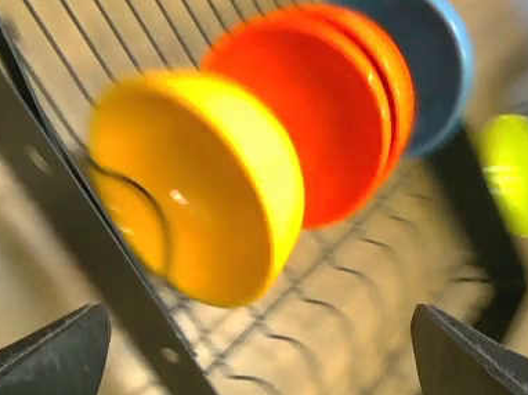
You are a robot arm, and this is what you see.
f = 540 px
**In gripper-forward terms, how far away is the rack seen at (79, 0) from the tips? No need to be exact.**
0.21 m.

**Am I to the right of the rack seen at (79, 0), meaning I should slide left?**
Yep.

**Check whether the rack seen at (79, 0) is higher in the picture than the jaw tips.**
Yep.

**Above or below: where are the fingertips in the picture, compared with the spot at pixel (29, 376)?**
Above.

